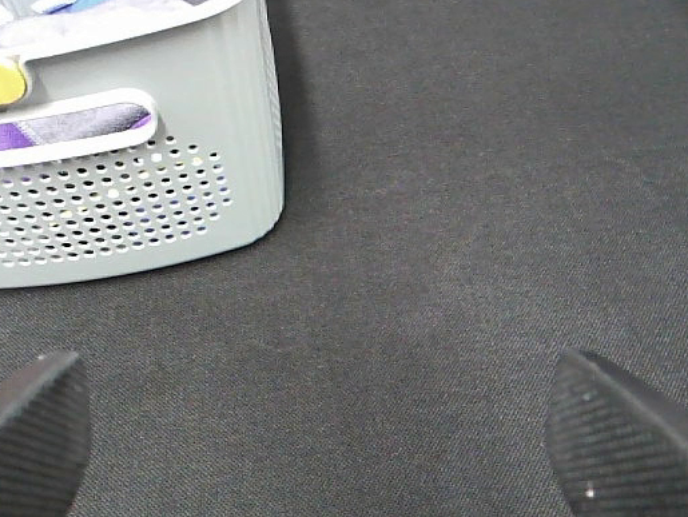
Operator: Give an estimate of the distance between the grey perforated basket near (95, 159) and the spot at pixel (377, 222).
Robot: Approx. 18.8cm.
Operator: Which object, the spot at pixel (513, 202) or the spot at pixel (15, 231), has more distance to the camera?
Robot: The spot at pixel (513, 202).
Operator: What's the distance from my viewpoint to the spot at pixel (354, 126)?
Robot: Approx. 50.2cm.
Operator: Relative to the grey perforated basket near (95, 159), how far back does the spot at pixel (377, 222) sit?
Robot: Approx. 11.0cm.
